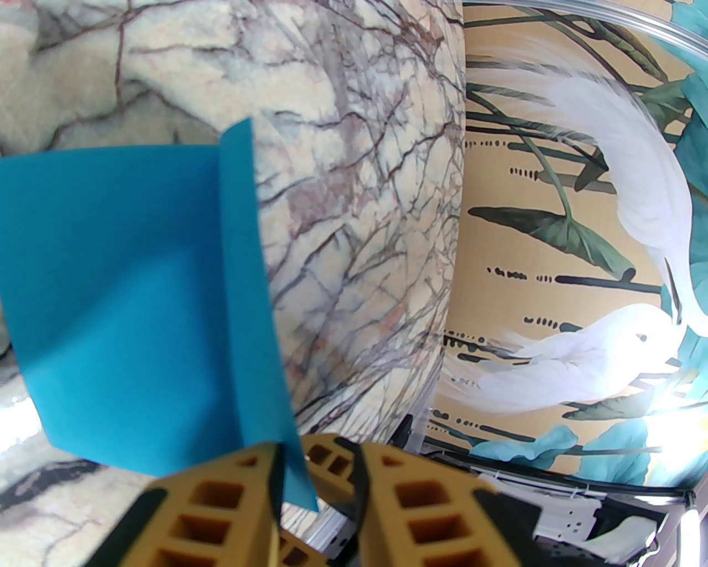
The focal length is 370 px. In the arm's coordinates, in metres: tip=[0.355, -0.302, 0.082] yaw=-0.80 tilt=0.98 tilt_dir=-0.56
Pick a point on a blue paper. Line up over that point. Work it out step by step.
Blue paper: pixel (136, 302)
Where the gripper would land: (152, 365)
Gap right in the picture ~ -0.002 m
Gap up in the picture ~ 0.027 m
Picture right, in the arm's axes = (cos(yaw), sin(yaw)) = (cos(-0.80), sin(-0.80)) = (0.697, -0.717)
Picture up, in the arm's axes = (-sin(yaw), cos(yaw)) = (0.717, 0.697)
Move = gap right * picture right + gap up * picture up = -0.002 * (0.697, -0.717) + 0.027 * (0.717, 0.697) = (0.018, 0.020) m
Target = tip + move = (0.355, -0.302) + (0.018, 0.020) = (0.373, -0.282) m
Length of the move = sqrt(0.018**2 + 0.020**2) = 0.027 m
Lined up already (within 0.02 m)? 0.027 >= 0.02, so no
